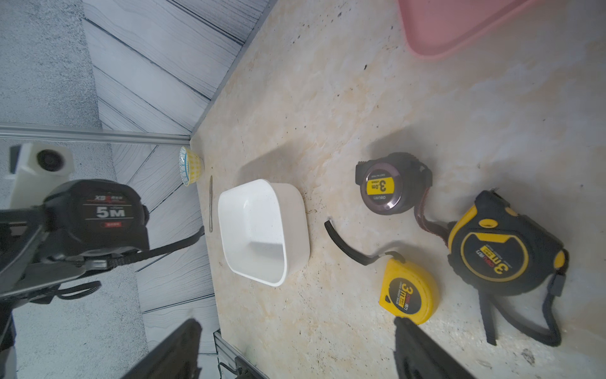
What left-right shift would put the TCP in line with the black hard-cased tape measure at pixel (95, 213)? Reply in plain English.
Compared with the fingertips, the black hard-cased tape measure at pixel (95, 213) sits off to the side by 172 millimetres to the left.
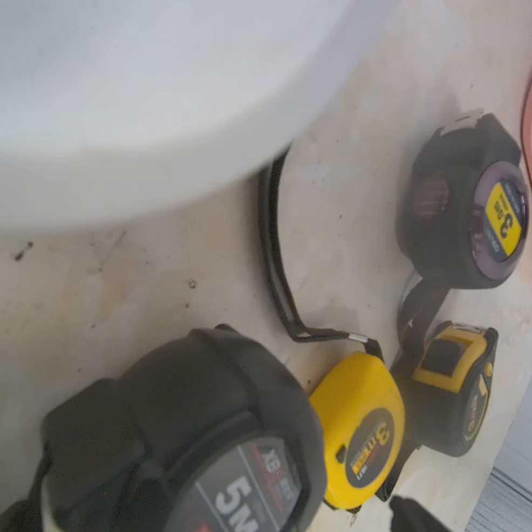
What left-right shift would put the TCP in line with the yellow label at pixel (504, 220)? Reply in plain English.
Compared with the fingertips, the yellow label at pixel (504, 220) sits off to the side by 124 millimetres to the right.
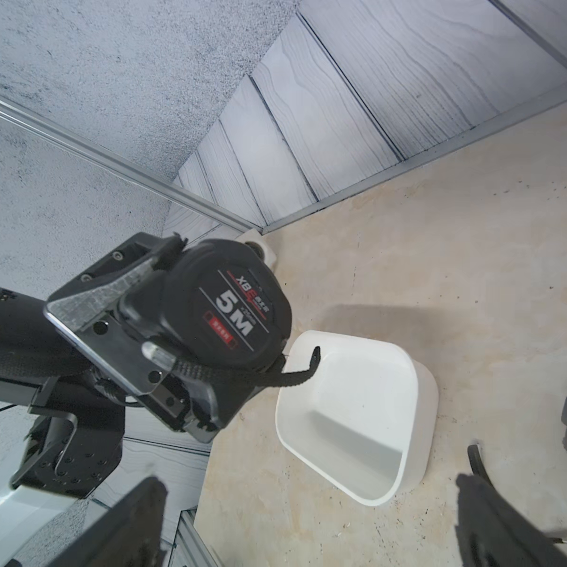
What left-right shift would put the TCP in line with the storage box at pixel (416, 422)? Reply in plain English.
Compared with the fingertips, the storage box at pixel (416, 422) sits off to the side by 102 millimetres to the right.
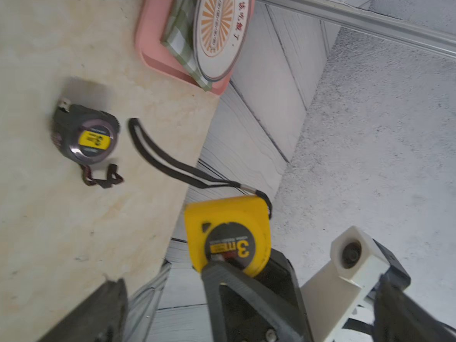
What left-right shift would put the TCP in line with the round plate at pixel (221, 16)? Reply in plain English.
Compared with the fingertips, the round plate at pixel (221, 16) sits off to the side by 31 millimetres to the left.
